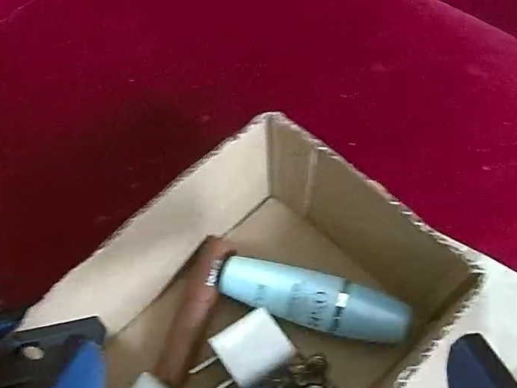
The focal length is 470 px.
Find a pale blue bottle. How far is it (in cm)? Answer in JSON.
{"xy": [317, 299], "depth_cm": 19.8}
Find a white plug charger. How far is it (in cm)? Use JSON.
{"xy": [252, 343], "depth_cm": 19.2}
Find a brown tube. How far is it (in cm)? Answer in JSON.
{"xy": [194, 322], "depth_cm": 20.8}
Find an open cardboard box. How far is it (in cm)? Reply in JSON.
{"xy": [345, 178], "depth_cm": 19.4}
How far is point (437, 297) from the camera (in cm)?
19.6
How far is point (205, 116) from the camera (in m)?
0.299
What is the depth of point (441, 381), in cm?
20.5
